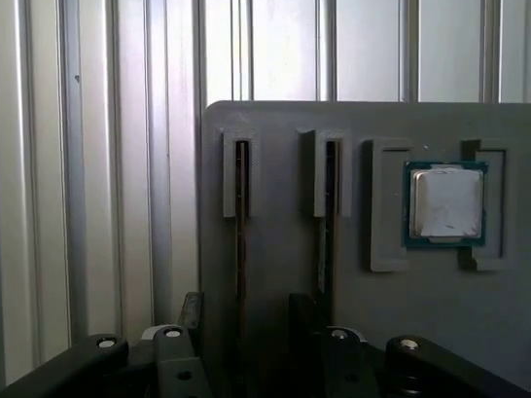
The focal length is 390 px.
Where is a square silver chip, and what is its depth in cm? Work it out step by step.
Position in the image: (445, 192)
Edge pixels: (445, 242), (447, 166)
Size in the image = √((447 - 445)² + (242 - 166)²) = 76 px
True size ≈ 3.3 cm
Depth = focal length · true size / size in the image = 390 · 3.3 / 76 = 16.9 cm
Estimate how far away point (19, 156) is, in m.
0.177
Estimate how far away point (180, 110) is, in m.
0.178
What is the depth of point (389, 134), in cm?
17.2
